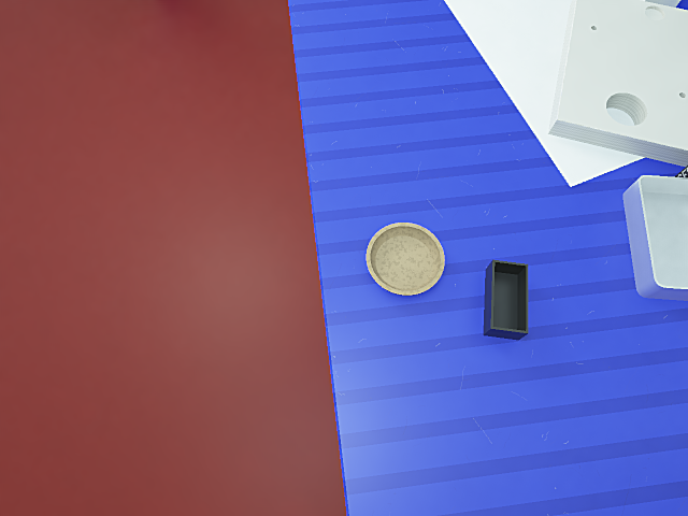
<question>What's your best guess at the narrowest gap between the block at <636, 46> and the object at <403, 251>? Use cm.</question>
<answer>19.0</answer>
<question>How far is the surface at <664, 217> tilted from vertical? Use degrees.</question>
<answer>90</answer>
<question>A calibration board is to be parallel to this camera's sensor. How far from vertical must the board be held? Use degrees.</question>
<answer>68</answer>
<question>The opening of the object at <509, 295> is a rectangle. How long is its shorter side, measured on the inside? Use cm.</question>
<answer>3.0</answer>
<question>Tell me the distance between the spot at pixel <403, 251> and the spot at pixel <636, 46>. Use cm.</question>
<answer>37.1</answer>
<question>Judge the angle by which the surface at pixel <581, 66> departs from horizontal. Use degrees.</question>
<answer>0</answer>
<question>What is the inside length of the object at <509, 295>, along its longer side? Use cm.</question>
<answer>6.4</answer>
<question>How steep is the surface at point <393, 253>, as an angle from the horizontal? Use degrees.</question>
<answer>0</answer>
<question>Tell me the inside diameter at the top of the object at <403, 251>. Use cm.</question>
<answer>6.9</answer>
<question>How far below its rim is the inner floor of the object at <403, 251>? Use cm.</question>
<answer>1.1</answer>
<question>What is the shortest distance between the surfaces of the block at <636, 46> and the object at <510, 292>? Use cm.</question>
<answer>17.6</answer>
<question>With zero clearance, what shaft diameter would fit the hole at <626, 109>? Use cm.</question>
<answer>4.4</answer>
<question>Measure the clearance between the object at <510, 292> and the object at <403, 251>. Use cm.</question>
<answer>4.3</answer>
